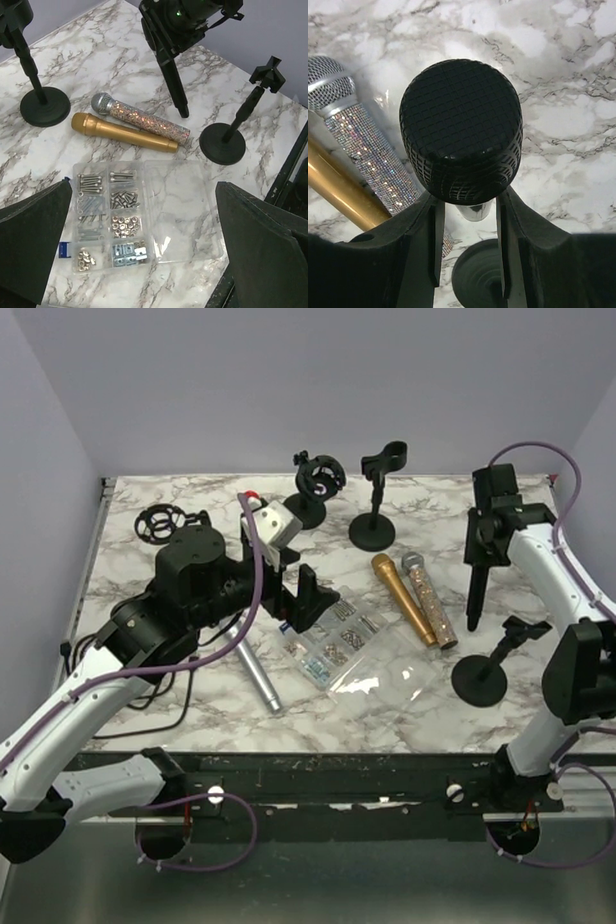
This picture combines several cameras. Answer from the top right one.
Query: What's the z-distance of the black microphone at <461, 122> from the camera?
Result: Close to 3.4 inches.
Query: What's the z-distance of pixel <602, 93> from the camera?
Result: Close to 11.2 inches.
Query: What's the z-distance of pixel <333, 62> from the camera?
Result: Close to 9.1 inches.
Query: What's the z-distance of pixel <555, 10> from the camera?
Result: Close to 10.2 inches.
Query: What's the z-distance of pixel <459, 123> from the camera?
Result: Close to 3.4 inches.
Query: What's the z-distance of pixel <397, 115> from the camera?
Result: Close to 10.9 inches.
